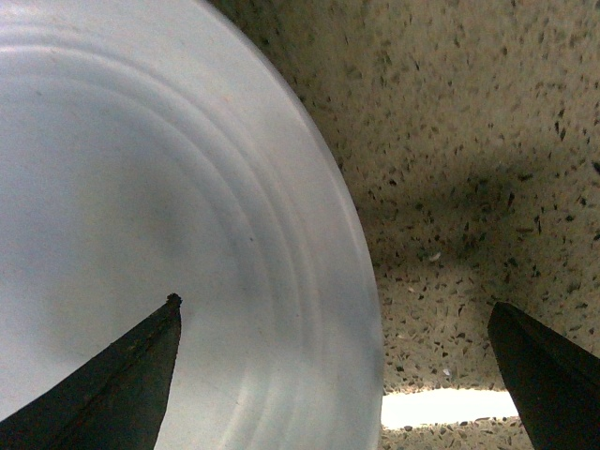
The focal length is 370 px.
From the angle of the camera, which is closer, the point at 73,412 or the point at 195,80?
the point at 73,412

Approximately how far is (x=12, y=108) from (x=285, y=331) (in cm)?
10.6

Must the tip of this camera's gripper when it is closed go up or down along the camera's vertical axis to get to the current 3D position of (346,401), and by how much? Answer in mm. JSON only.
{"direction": "down", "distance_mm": 22}

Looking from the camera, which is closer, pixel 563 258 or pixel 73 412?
pixel 73 412

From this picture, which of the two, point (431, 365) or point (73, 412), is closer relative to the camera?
point (73, 412)

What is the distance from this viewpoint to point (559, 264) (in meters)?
0.11

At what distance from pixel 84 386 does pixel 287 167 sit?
0.06 m

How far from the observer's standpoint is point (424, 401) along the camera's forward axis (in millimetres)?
113

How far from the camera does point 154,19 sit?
0.10 m

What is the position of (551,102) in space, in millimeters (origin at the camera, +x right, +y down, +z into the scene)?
(71, -36, 105)

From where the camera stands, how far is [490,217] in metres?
0.11

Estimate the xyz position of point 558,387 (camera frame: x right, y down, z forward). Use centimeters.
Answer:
(5.4, 3.3, 7.7)

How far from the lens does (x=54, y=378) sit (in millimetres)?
115

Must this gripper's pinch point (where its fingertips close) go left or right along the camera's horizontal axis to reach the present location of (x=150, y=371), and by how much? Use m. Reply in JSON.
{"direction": "left", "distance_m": 0.041}

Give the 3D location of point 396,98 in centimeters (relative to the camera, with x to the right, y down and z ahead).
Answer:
(2.8, -3.8, 10.9)

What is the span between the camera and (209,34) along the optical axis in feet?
0.31

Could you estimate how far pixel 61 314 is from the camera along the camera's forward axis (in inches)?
4.48

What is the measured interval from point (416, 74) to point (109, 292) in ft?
0.37

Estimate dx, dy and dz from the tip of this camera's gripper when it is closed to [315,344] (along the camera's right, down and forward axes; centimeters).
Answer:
(-0.4, 0.9, 0.3)

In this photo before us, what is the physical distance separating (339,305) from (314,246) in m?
0.02

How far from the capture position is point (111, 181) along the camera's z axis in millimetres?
111

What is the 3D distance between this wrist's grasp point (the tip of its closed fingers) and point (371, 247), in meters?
0.03

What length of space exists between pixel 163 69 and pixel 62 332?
0.277 ft

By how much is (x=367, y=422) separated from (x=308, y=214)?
5.3 cm

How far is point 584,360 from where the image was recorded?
0.247 feet
